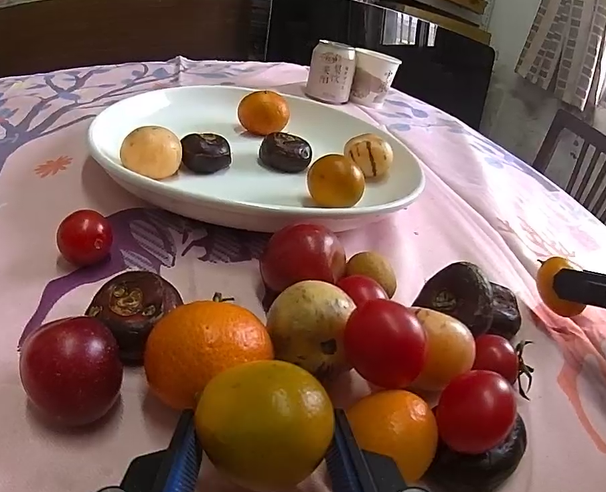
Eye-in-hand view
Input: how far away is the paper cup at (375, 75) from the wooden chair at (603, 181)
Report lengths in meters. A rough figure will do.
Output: 0.68
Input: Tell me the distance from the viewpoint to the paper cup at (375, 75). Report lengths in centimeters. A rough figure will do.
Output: 58
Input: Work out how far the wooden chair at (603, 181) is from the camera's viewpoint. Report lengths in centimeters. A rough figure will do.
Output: 81
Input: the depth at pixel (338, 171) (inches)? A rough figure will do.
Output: 10
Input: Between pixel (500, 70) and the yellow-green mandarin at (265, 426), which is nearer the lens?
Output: yellow-green mandarin at (265, 426)
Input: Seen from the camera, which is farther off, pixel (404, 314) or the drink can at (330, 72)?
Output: drink can at (330, 72)
